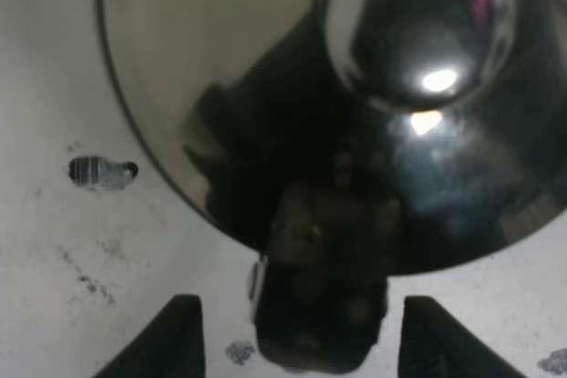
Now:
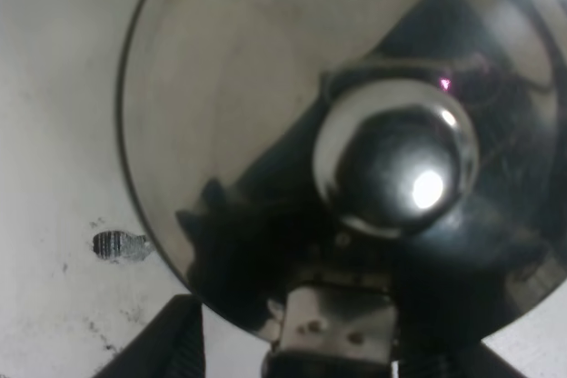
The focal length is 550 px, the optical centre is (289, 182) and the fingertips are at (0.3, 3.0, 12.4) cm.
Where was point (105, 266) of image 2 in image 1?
[82, 194]
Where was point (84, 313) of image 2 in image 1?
[58, 242]
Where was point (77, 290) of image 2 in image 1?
[51, 218]
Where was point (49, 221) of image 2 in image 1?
[23, 142]
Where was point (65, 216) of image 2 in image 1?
[40, 138]
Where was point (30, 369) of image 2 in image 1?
[2, 300]
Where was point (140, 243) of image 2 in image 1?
[119, 171]
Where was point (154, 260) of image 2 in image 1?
[135, 189]
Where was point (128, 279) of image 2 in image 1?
[106, 209]
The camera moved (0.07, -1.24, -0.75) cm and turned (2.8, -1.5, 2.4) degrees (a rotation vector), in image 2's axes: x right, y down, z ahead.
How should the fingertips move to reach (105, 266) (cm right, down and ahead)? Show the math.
In image 1: (82, 194)
Lens distortion: small
With the camera's turn undone = (82, 194) rotated by (-2.8, 1.5, -2.4) degrees = (99, 229)
Disparity in y = 229 − 266 = -37 px
Pixels from centre = 229 − 182 = 47 px
Depth = (focal length × move down − pixels from centre × move ahead) ÷ disparity = (550 × (-1.24) − 47 × (-0.75)) ÷ (-37) = (-682 − (-35.25)) ÷ (-37) = -646.75 ÷ (-37) = 17.5 cm
Right of the camera = (x − centre x) × depth ÷ focal length = (105 − 289) × 17.5 ÷ 550 = -5.9 cm
Down from the camera = (y − centre y) × depth ÷ focal length = (266 − 182) × 17.5 ÷ 550 = 2.7 cm
From the fingertips = (right, down, depth) − fingertips = (-5.9, 2.7, 17.5) − (0.3, 3.0, 12.4) = (-6.2, -0.3, 5.1) cm
Is that point where the fingertips would close? no
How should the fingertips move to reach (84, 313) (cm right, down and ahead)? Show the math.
In image 1: (58, 242)
Lens distortion: small
With the camera's turn undone = (58, 242) rotated by (-2.8, 1.5, -2.4) degrees = (76, 278)
Disparity in y = 278 − 313 = -35 px
Pixels from centre = 278 − 182 = 96 px
Depth = (focal length × move down − pixels from centre × move ahead) ÷ disparity = (550 × (-1.24) − 96 × (-0.75)) ÷ (-35) = (-682 − (-72)) ÷ (-35) = -610 ÷ (-35) = 17.4 cm
Right of the camera = (x − centre x) × depth ÷ focal length = (84 − 289) × 17.4 ÷ 550 = -6.5 cm
Down from the camera = (y − centre y) × depth ÷ focal length = (313 − 182) × 17.4 ÷ 550 = 4.1 cm
From the fingertips = (right, down, depth) − fingertips = (-6.5, 4.1, 17.4) − (0.3, 3.0, 12.4) = (-6.8, 1.1, 5.0) cm
Is that point where the fingertips would close? no
